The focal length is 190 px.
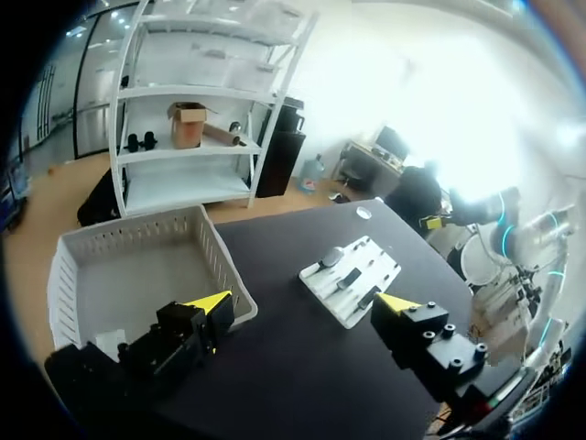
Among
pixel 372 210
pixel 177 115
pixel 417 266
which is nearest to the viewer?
pixel 417 266

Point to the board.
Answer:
(362, 276)

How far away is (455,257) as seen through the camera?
131.7 cm

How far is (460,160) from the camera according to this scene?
1.912m

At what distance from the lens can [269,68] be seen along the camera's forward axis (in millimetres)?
918

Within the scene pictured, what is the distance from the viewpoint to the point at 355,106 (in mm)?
2126

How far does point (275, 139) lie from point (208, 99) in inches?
28.30

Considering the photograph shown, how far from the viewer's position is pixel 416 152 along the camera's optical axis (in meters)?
2.426

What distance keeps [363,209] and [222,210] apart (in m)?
1.289

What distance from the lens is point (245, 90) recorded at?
986 millimetres

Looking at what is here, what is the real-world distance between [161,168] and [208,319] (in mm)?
1929

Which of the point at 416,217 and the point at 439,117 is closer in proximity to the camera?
the point at 416,217

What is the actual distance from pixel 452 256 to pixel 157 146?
8.390 ft

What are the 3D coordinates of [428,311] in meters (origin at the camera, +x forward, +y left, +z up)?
(0.067, -0.057, -0.039)

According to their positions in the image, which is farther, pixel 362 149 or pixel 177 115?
pixel 362 149

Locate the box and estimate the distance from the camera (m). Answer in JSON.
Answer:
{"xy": [138, 266], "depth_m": 0.261}

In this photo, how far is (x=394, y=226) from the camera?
0.738 m

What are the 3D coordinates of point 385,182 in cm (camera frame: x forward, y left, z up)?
(266.8, -125.3, 62.5)

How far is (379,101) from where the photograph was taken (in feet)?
7.335
